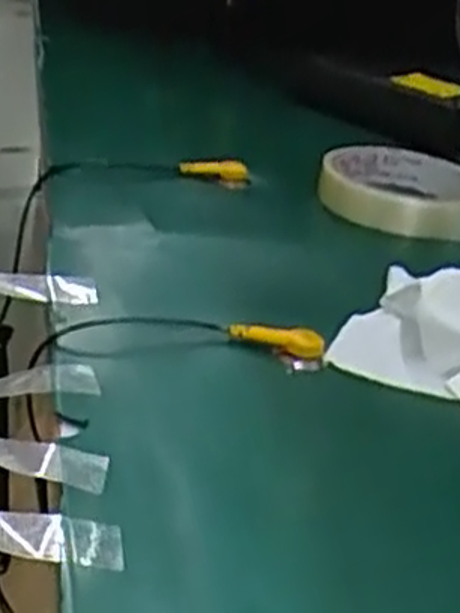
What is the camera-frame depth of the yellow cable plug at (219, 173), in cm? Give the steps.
Opposite edges: (179, 173), (249, 173)
Real size across the view ≈ 4.3 cm
Size in pixels = 249 - 179 = 70 px
Focal length ≈ 1040 px
Distance = focal length * real size / size in pixels = 1040 * 4.3 / 70 = 63.9 cm
